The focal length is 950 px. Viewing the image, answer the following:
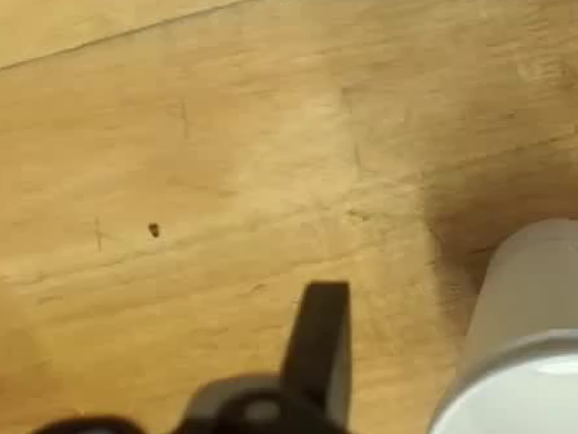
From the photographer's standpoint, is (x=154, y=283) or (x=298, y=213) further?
(x=154, y=283)

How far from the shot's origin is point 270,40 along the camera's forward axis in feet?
1.132

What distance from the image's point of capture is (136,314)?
409 mm

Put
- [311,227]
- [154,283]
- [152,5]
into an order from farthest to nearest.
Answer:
[154,283] → [311,227] → [152,5]

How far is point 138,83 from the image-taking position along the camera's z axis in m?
0.364

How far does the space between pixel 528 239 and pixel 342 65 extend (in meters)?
0.093

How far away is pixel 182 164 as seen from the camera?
0.374 m

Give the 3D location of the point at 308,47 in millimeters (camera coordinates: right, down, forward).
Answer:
(8, -61, 343)

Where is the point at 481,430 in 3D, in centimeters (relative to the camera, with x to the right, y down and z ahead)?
(6.4, 7.1, 31.3)

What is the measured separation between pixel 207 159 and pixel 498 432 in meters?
0.149

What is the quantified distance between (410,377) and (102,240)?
0.137m

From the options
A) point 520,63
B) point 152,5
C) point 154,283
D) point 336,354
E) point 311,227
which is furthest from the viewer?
point 154,283

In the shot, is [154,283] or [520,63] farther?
[154,283]

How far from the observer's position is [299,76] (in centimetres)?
34.8

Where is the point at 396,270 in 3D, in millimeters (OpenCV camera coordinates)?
(43, 21, 373)

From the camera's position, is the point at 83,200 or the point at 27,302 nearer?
the point at 83,200

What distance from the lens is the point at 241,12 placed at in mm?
344

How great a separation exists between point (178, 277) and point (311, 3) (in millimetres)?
128

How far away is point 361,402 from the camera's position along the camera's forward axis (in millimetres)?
402

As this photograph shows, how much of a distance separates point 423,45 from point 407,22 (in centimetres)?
1.0

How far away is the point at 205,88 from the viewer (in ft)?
1.177

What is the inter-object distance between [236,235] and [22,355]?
0.383 ft

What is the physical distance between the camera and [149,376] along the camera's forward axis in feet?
1.381
